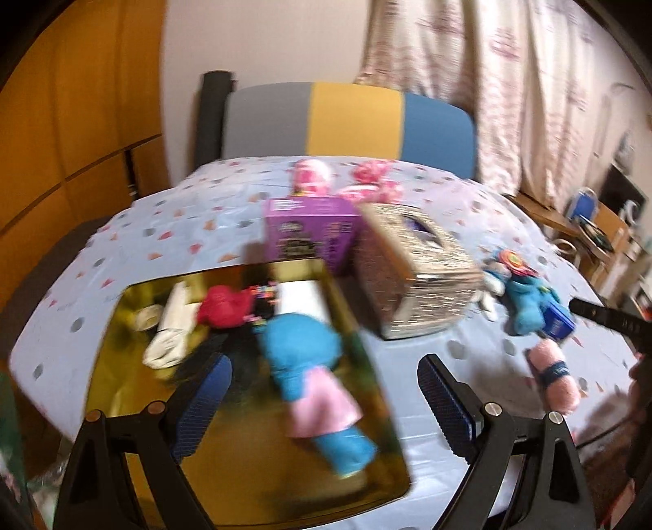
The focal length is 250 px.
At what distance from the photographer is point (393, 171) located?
2.571 ft

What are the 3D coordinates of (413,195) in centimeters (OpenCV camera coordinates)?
(25.9, -26.0, 66.0)

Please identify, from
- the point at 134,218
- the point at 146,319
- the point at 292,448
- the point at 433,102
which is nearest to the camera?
the point at 292,448

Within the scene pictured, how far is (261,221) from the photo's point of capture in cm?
47.9

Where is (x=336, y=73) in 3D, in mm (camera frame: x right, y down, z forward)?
(61, -1023, 894)

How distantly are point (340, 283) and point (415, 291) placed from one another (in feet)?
0.470

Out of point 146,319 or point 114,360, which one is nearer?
point 114,360

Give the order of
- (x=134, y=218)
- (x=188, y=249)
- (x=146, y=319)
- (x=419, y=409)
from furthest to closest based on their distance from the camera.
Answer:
(x=134, y=218) > (x=188, y=249) > (x=146, y=319) > (x=419, y=409)

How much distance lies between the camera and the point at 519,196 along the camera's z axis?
90.9 centimetres

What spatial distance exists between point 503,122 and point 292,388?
137.4cm

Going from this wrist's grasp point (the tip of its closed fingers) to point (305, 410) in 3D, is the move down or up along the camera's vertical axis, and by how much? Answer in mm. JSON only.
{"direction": "down", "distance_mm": 63}

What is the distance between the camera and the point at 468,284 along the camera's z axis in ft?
0.817

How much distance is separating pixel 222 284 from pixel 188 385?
23.9 centimetres

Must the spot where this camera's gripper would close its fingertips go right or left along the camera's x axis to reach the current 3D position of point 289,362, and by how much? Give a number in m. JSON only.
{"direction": "left", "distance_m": 0.027}

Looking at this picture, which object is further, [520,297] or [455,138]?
[455,138]

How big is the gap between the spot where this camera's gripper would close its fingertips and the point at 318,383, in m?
0.075

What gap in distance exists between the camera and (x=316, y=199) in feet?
1.092

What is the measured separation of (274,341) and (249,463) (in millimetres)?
117

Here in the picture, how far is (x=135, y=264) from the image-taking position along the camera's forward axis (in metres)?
0.373

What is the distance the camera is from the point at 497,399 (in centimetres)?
22.5

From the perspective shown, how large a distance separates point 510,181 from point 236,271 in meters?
1.279

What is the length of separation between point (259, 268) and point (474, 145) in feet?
3.685

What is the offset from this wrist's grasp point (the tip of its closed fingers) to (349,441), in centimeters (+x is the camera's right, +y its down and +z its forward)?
(2.0, 8.4, 3.3)

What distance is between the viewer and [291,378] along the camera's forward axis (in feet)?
0.611

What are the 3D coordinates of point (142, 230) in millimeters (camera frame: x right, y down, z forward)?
(-413, -123, 454)

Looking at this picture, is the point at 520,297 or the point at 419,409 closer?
the point at 419,409

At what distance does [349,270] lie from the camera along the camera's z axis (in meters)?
0.368
